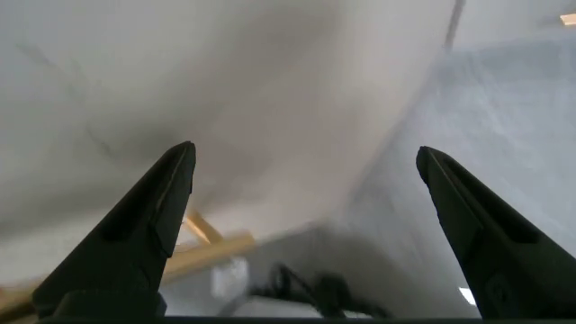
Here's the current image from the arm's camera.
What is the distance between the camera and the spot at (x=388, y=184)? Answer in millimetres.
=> About 692 mm
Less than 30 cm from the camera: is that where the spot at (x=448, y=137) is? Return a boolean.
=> False
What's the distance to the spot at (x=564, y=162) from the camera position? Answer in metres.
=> About 0.571 m
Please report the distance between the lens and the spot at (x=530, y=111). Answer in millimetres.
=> About 608 mm
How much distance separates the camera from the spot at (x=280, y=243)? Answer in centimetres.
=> About 77.4 cm
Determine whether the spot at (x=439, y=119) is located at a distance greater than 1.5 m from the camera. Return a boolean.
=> False
